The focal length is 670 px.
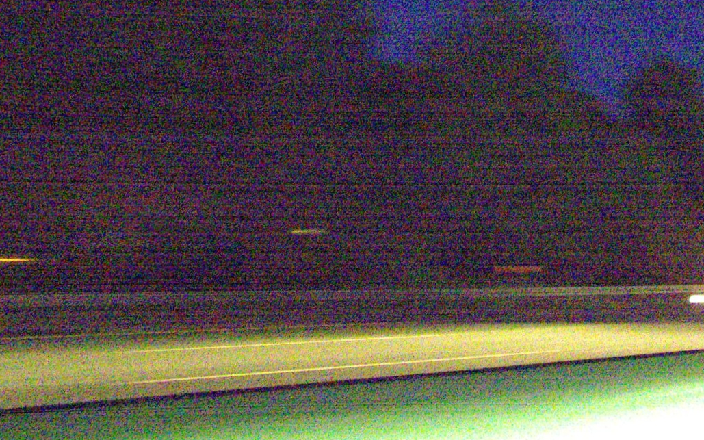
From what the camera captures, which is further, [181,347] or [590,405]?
[181,347]

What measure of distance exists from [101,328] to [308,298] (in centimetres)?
661

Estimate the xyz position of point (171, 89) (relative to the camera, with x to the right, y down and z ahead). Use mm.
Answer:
(-6561, -4664, 27039)

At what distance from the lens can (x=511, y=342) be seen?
11949 mm

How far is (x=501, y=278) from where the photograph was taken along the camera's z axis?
92.9 feet

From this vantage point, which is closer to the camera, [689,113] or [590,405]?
[590,405]

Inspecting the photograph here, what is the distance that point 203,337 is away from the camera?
48.2ft

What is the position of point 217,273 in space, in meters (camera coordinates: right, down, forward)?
(-4.44, 1.77, 24.12)

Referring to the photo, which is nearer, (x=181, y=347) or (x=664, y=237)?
(x=181, y=347)

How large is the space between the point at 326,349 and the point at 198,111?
59.9 feet

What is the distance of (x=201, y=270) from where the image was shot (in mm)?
23371

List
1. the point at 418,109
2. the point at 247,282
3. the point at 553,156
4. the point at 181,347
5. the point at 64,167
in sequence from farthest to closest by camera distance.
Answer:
1. the point at 418,109
2. the point at 553,156
3. the point at 64,167
4. the point at 247,282
5. the point at 181,347

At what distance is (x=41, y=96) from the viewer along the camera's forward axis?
25.7 m

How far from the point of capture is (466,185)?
89.0 feet

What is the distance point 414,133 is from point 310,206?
11162 mm

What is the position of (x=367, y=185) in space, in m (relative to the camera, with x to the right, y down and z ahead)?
(0.64, -1.27, 26.34)

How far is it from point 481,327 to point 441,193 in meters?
16.8

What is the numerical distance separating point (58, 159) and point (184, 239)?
5.32 m

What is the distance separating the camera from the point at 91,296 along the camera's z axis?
19328 millimetres

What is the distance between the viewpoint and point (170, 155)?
27.2 metres

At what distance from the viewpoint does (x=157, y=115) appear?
2582 cm

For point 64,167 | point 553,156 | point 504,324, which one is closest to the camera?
point 504,324

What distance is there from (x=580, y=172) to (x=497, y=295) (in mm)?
7747
